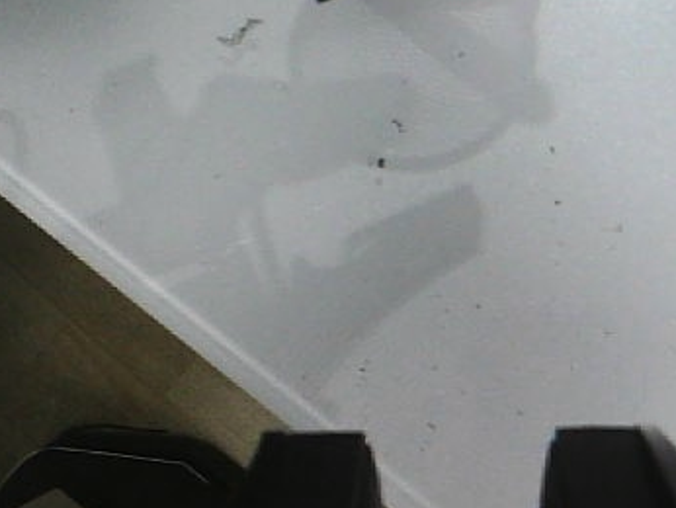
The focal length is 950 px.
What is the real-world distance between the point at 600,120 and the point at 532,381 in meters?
0.099

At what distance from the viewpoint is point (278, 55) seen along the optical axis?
36.5 centimetres

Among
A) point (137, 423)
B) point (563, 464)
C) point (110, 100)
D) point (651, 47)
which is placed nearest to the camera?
point (563, 464)

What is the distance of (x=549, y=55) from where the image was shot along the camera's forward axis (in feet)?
1.144

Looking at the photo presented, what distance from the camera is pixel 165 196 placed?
1.172 ft

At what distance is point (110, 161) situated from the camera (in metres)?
0.364

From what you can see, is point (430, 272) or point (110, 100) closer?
point (430, 272)

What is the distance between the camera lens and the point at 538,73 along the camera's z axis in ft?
1.142

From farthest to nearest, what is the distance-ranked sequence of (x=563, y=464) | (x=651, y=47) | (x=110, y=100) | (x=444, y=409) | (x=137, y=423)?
1. (x=137, y=423)
2. (x=110, y=100)
3. (x=651, y=47)
4. (x=444, y=409)
5. (x=563, y=464)

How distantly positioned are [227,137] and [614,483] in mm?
279

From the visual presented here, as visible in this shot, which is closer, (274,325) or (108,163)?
(274,325)

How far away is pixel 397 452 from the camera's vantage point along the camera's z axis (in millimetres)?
321

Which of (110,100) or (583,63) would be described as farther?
(110,100)

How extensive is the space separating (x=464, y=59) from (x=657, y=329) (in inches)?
4.80

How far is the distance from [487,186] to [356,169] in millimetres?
48

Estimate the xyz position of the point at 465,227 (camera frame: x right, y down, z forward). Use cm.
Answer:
(4.5, -0.9, 33.8)

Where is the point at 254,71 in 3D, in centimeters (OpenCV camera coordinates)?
(-3.1, -6.9, 36.5)

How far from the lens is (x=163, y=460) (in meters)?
0.997

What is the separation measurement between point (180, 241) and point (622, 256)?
157 millimetres

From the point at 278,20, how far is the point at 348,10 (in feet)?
0.089

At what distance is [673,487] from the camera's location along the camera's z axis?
9.4cm

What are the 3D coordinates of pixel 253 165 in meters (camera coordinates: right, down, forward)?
(-0.031, -0.033, 0.356)

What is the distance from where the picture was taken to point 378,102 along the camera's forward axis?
0.355 metres
